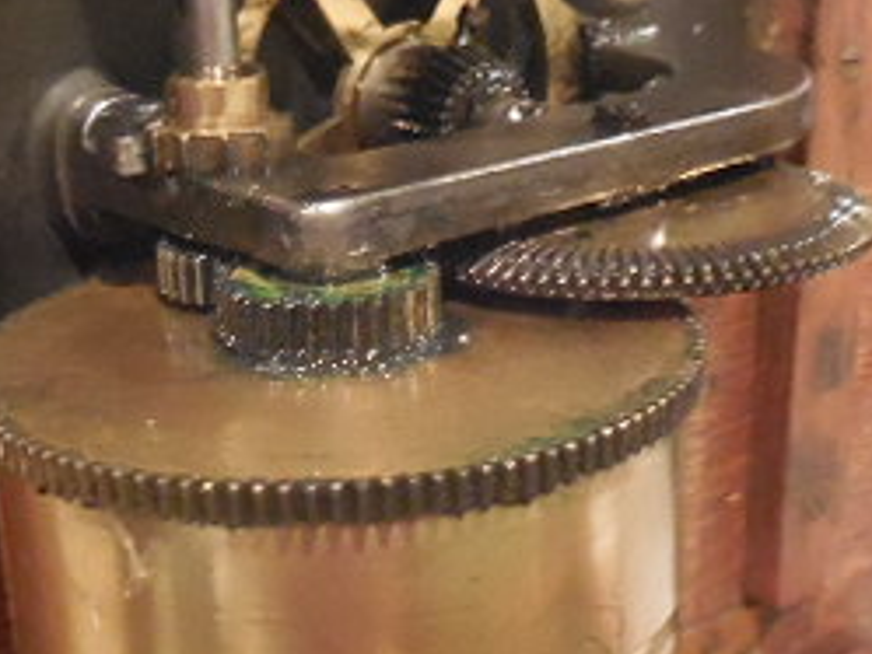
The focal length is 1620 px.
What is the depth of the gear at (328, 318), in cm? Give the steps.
Opposite edges: (210, 321), (446, 318)
Real size ≈ 2.9 cm
Size in the image = sqrt((446 - 210)^2 + (321 - 318)^2) = 236 px
Depth = focal length * real size / size in the image = 1620 * 2.9 / 236 = 19.9 cm
